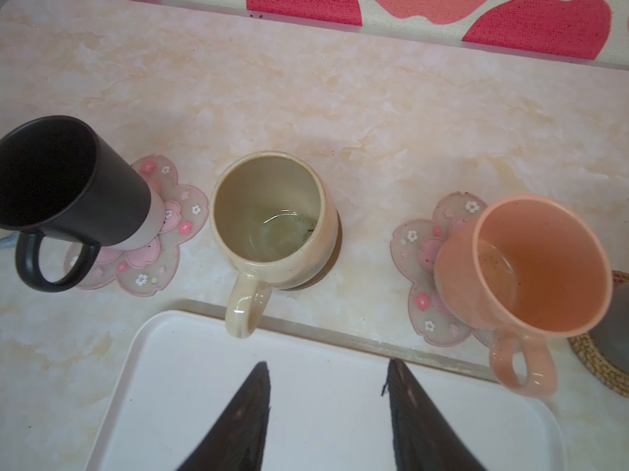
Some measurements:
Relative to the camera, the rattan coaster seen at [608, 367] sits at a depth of 22.7 cm.
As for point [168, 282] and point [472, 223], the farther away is point [168, 282].
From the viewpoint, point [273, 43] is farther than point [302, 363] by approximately 12.1 cm.
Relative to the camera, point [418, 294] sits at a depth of 26.0 cm.
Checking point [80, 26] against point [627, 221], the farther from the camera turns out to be point [80, 26].
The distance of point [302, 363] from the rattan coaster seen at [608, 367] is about 27.5 cm.
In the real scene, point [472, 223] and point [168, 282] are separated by 28.6 cm, point to point.
